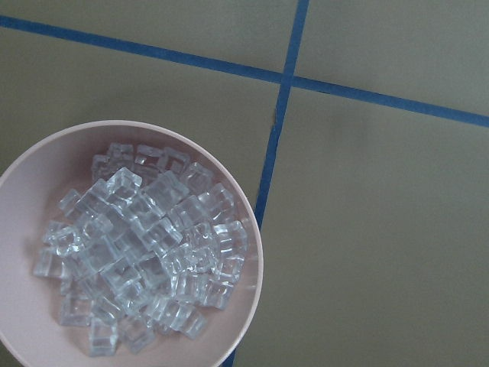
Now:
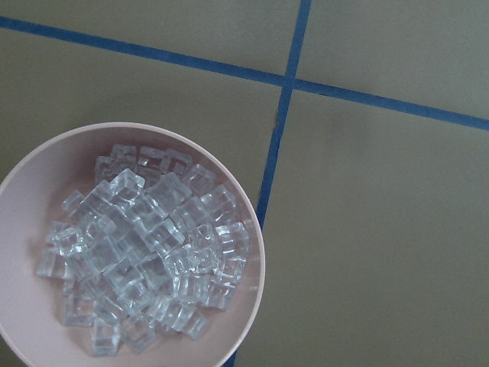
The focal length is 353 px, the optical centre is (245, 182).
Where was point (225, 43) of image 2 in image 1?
[222, 41]
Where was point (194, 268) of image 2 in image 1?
[192, 267]
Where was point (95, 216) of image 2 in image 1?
[92, 215]
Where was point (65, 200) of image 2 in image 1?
[62, 199]
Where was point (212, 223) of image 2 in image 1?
[210, 222]
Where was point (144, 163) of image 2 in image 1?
[141, 161]
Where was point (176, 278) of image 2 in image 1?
[174, 277]
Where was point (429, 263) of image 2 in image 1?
[428, 261]
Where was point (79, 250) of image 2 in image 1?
[76, 249]
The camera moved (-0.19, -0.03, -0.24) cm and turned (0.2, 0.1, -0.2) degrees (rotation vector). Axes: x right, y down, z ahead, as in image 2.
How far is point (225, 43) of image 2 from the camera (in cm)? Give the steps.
Same point in image 1: (222, 41)
Lens distortion: small
Corrected for the turn = (222, 41) rotated by (-0.2, -0.1, 0.2) degrees = (222, 42)
Shift in x = 222 - 225 = -3 px, too small to triangulate
Estimated depth ≈ 33.3 cm
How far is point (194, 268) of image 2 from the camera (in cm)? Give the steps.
Same point in image 1: (192, 267)
Lens distortion: small
Corrected for the turn = (192, 267) rotated by (-0.2, -0.1, 0.2) degrees = (191, 268)
Shift in x = 191 - 194 = -3 px, too small to triangulate
Estimated depth ≈ 29.3 cm
